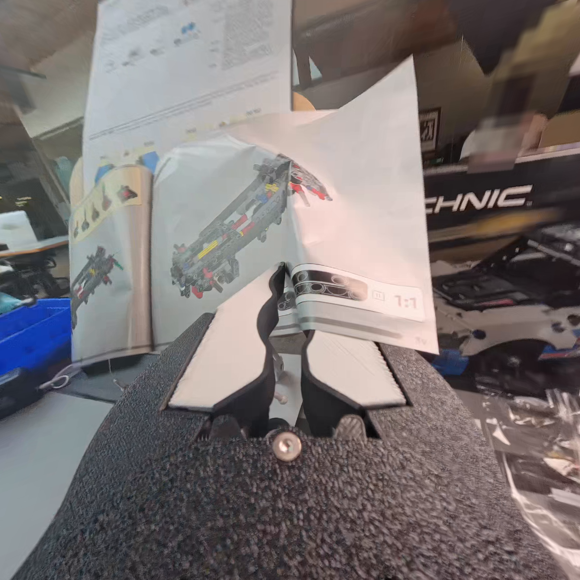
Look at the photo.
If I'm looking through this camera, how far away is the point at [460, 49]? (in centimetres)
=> About 250.3 centimetres.
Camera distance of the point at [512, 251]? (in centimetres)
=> 21.3 centimetres, roughly.
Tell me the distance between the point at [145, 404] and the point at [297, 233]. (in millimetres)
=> The distance is about 90 millimetres.
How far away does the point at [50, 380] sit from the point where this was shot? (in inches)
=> 19.7 inches or so.
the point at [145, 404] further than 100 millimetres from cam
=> no
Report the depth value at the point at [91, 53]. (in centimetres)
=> The depth is 349.6 centimetres.
